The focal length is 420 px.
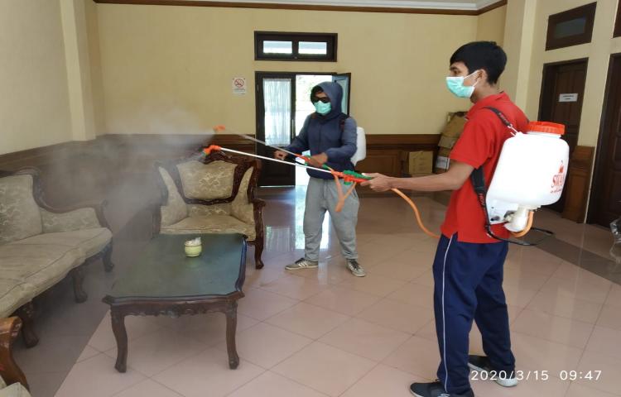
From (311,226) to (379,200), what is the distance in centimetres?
310

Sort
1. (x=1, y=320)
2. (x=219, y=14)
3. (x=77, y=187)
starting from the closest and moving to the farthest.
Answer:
(x=1, y=320), (x=77, y=187), (x=219, y=14)

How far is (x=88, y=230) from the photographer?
10.2ft

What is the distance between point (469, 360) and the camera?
7.27ft

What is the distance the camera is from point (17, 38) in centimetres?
365

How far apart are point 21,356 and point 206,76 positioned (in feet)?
17.9

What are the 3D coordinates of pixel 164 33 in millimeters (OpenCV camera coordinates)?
(-2326, -2629, 6723)

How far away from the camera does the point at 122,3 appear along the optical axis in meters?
6.55

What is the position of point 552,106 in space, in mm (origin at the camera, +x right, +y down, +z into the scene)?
(3322, -1266, 5793)

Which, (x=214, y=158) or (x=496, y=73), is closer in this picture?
(x=496, y=73)

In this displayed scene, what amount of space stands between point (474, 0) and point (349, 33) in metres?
2.12

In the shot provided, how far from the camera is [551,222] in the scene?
17.4 feet

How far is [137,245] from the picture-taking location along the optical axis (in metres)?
4.17

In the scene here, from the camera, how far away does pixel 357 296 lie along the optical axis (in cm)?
309

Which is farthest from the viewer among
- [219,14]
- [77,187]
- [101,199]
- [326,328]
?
[219,14]

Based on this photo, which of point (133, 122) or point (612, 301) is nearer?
point (612, 301)

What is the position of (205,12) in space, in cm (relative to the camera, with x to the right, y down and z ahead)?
(-168, -298, 677)

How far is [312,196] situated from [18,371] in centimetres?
228

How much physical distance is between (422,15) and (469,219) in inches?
256

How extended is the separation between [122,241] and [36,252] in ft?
5.77

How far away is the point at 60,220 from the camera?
312cm

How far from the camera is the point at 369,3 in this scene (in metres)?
7.02

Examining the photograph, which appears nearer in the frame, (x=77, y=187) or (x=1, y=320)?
(x=1, y=320)
